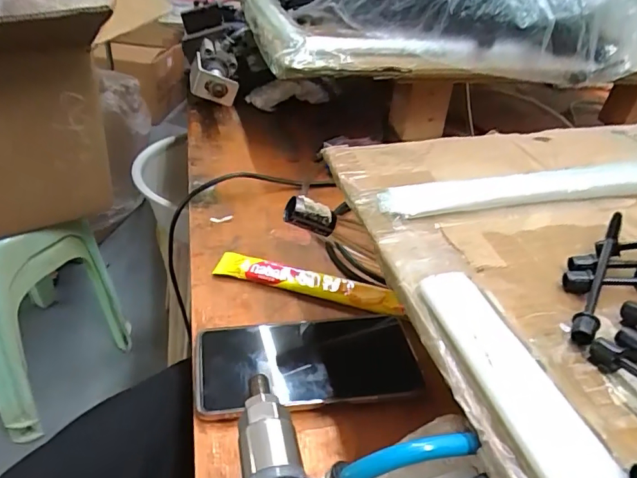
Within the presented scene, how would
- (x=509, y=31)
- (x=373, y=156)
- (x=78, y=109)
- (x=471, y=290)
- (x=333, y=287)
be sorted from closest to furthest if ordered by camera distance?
(x=471, y=290)
(x=373, y=156)
(x=333, y=287)
(x=509, y=31)
(x=78, y=109)

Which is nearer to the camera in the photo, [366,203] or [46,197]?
[366,203]

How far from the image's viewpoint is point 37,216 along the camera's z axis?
85.4 cm

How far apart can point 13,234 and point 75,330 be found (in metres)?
0.607

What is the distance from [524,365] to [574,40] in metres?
0.532

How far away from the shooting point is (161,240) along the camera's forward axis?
102.7 cm

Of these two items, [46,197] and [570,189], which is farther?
[46,197]

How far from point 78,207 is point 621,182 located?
2.890 feet

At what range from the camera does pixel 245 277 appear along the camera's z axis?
432 millimetres

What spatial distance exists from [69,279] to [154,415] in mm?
1164

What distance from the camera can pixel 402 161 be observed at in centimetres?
36.7

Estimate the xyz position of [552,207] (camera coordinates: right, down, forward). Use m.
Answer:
(0.147, -0.020, 0.309)

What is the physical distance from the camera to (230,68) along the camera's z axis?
2.326 feet

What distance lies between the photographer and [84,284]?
142.9cm

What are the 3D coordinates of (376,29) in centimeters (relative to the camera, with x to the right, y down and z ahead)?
(6.9, -25.1, 57.8)

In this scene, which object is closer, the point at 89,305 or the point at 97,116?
the point at 97,116

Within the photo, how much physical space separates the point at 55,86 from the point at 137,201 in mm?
890

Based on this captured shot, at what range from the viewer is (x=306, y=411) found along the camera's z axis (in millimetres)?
328

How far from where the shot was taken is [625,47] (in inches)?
25.11

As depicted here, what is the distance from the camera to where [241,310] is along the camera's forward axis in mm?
405

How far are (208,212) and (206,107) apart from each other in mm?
285

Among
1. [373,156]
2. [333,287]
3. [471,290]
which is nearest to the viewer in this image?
[471,290]

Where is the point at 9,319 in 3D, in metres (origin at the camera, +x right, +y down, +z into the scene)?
(-0.605, 0.157, 0.909)
